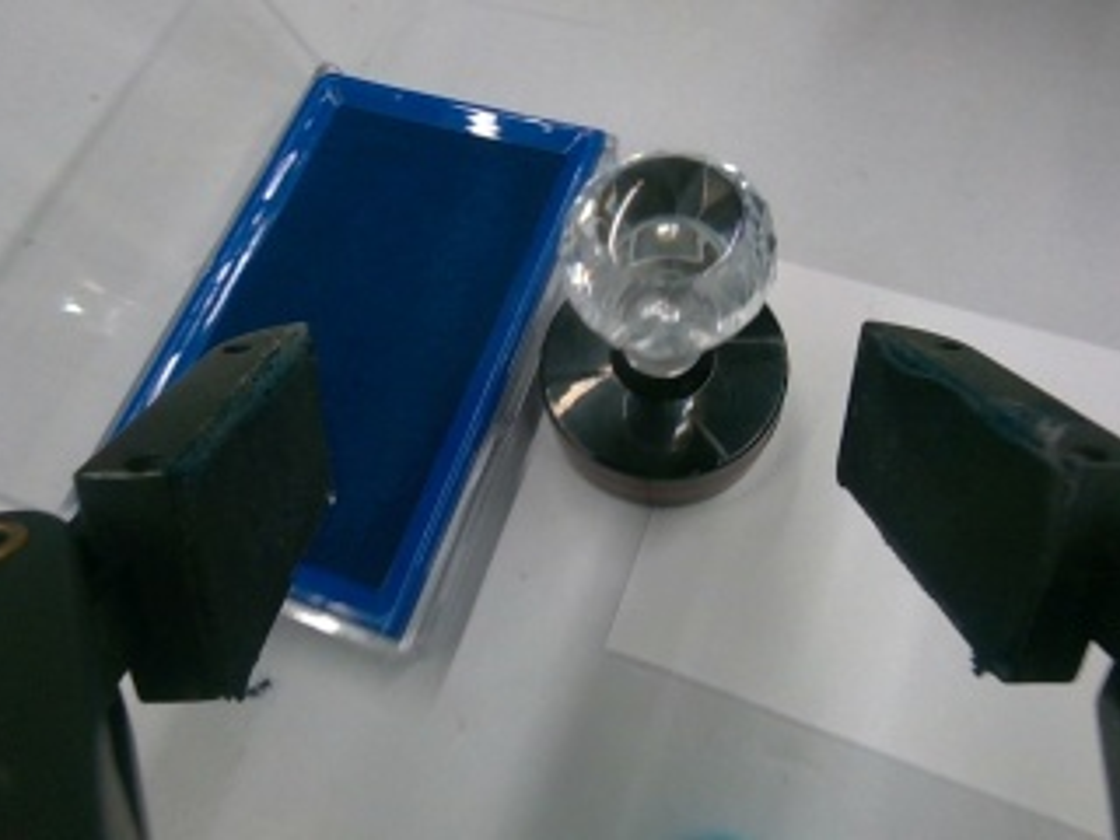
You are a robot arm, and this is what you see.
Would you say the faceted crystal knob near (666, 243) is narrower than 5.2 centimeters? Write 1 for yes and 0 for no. 1
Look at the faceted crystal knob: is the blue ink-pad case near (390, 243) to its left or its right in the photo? Left
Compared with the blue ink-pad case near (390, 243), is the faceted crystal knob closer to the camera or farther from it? Closer
